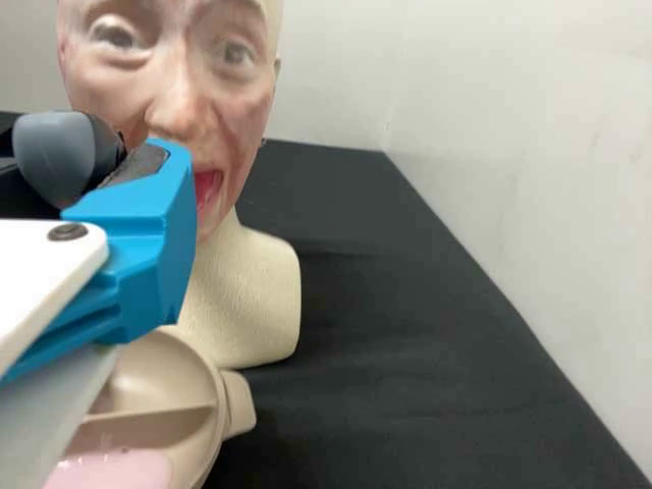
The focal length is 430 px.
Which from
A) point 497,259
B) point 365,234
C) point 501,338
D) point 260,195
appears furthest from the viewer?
point 260,195

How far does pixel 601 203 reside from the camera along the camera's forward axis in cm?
40.1

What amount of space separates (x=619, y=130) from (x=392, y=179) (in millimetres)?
465

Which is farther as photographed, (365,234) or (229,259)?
(365,234)

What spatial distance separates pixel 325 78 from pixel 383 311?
2.030ft

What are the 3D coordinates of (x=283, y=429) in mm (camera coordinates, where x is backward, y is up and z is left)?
(-325, -141, 36)

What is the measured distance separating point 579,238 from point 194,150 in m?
0.363

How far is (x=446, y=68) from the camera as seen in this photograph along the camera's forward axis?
70.9cm

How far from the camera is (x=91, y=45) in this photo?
0.735ft

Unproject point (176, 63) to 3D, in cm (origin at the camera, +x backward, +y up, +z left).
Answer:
(-22.3, 8.8, 7.9)

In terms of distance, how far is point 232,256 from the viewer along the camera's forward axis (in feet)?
1.241

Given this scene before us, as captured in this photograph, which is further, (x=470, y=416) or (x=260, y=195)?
(x=260, y=195)

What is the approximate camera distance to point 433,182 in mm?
729

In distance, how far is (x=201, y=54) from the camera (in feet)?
0.748

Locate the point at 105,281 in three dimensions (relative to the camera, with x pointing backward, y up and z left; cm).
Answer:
(-6.1, -0.6, 3.1)

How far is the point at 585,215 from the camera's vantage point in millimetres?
416

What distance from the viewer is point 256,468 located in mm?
297

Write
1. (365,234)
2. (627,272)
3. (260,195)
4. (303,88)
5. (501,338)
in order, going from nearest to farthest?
(627,272) < (501,338) < (365,234) < (260,195) < (303,88)

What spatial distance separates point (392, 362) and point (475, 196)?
301mm

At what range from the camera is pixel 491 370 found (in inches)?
16.06

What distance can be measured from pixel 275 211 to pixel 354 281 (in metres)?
0.198

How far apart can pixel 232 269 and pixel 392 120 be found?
26.00 inches

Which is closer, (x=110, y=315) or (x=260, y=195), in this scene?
(x=110, y=315)
